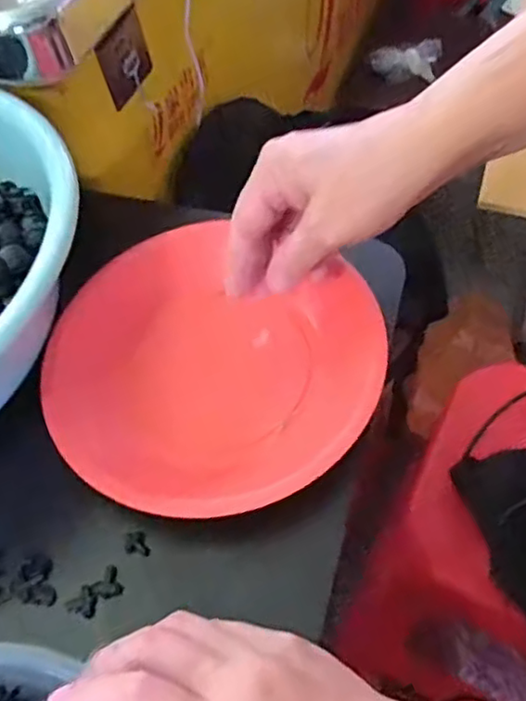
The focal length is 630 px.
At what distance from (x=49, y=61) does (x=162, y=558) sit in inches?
12.52

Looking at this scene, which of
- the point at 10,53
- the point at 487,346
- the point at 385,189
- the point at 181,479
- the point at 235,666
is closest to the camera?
the point at 235,666

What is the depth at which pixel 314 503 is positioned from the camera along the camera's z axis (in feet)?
1.111

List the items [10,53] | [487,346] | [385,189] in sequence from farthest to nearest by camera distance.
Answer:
1. [487,346]
2. [10,53]
3. [385,189]

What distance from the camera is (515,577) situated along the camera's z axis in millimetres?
579

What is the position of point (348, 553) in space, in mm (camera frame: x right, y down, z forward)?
(130, 302, 971)

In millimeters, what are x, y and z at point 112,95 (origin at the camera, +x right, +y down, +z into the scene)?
(-119, -204, 503)

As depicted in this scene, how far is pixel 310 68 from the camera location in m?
1.024

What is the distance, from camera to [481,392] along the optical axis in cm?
69.3

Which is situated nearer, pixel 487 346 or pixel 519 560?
pixel 519 560

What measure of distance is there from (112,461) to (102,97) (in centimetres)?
29.4

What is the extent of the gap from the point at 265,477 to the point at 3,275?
182mm

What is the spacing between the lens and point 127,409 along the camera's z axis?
14.91 inches

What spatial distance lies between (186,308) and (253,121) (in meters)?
0.409

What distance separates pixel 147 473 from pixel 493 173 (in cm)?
58.4

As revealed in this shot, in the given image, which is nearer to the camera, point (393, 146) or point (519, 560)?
point (393, 146)

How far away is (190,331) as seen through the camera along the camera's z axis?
41.1cm

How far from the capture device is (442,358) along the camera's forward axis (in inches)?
44.25

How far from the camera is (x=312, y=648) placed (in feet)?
0.972

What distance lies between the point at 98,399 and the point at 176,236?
0.430 feet

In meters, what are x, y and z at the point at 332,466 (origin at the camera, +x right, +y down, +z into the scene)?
(0.037, 0.061, 0.338)

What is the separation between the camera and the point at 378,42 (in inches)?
72.88

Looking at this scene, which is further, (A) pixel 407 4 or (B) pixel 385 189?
(A) pixel 407 4
